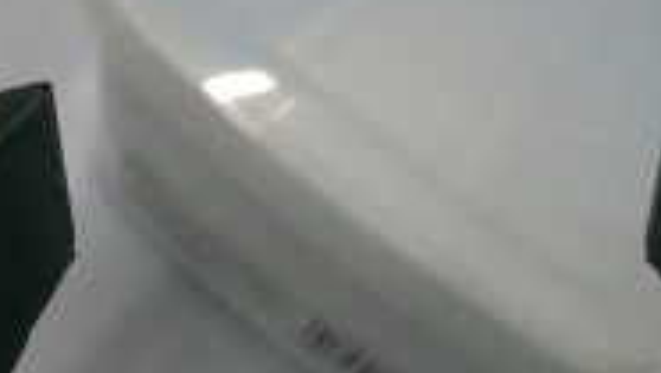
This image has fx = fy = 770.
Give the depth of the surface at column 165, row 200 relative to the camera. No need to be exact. 15 cm
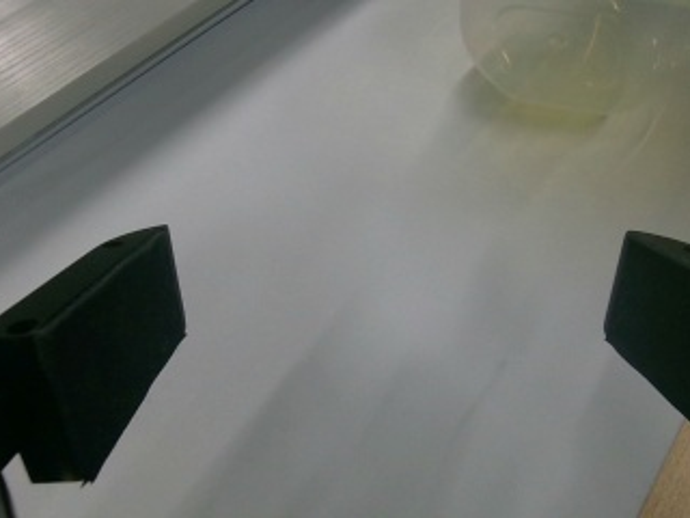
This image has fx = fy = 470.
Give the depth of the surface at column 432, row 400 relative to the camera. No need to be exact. 13 cm
